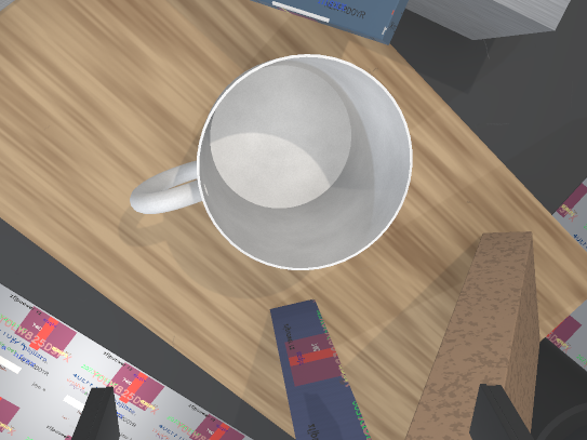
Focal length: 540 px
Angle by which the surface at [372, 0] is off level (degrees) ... 40 deg
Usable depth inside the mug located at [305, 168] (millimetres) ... 100 millimetres
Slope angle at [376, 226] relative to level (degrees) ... 90 deg
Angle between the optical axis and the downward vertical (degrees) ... 17 deg
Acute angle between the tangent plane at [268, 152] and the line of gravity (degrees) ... 90 deg
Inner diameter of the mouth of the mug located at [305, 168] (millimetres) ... 90 millimetres
